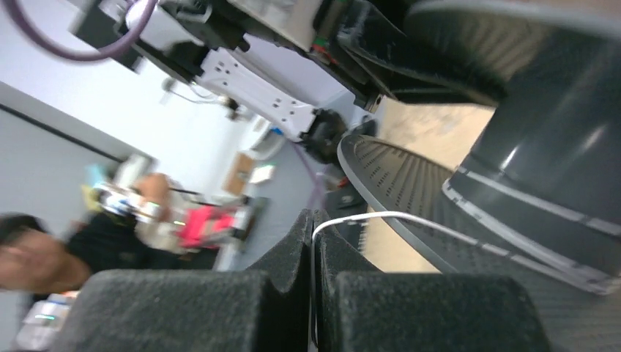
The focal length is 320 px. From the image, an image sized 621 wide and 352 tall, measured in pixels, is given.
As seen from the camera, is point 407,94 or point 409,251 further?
point 409,251

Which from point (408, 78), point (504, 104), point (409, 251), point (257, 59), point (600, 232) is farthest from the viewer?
point (257, 59)

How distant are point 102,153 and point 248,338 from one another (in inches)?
112.92

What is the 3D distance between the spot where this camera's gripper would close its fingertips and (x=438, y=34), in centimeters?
10.6

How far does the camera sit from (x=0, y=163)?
2.075 m

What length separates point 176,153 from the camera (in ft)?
8.559

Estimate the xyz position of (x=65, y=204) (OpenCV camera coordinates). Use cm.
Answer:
(-179.1, 16.3, 224.3)

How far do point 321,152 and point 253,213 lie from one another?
1.426 ft

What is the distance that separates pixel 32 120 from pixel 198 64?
247.4cm

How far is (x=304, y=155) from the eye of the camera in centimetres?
86.4

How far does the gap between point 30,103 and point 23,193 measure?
62.3 cm

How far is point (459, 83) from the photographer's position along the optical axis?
18.1cm

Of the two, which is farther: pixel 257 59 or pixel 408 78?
pixel 257 59

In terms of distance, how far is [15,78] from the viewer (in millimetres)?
2095

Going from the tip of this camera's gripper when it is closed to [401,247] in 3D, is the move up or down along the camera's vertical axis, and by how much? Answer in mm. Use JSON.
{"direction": "down", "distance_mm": 84}

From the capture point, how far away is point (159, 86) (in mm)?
2464

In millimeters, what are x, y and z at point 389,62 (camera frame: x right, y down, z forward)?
(38, -62, 166)

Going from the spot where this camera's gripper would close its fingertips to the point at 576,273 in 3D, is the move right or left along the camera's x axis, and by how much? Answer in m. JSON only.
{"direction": "right", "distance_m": 0.106}

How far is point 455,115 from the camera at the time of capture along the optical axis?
1.709ft

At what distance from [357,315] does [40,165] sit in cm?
289.6

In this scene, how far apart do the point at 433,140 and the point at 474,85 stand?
36.8 cm

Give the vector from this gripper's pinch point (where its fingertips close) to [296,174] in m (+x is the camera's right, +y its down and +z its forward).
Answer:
(-0.050, -0.034, 0.698)

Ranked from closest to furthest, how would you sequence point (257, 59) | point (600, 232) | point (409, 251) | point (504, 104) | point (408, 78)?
point (600, 232) < point (504, 104) < point (408, 78) < point (409, 251) < point (257, 59)

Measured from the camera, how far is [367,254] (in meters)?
0.526

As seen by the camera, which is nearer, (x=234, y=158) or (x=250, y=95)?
(x=250, y=95)

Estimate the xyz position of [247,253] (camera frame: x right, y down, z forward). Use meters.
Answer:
(-0.184, 0.191, 0.844)

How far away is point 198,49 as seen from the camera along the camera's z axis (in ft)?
1.594
